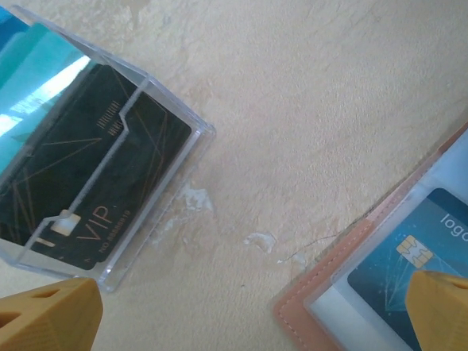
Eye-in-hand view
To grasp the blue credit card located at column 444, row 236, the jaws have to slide right.
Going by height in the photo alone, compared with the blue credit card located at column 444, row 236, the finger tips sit lower.
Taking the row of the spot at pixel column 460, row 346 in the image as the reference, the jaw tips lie above it.
